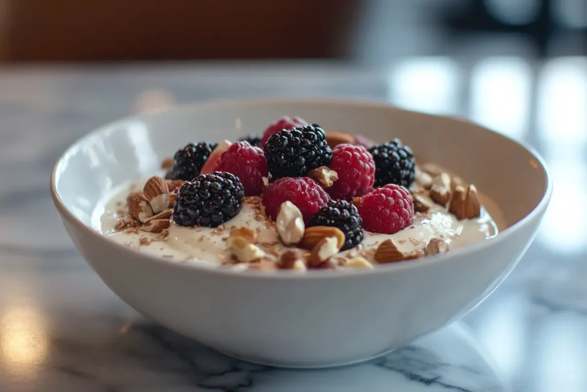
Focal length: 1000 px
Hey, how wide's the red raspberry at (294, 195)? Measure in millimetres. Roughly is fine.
about 23 millimetres
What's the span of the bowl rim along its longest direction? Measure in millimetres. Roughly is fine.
about 152 millimetres
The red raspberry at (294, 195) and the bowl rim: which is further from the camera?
the red raspberry
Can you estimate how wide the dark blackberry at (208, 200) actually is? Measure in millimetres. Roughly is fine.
about 19 millimetres
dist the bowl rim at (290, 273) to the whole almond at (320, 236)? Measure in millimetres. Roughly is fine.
about 49 millimetres
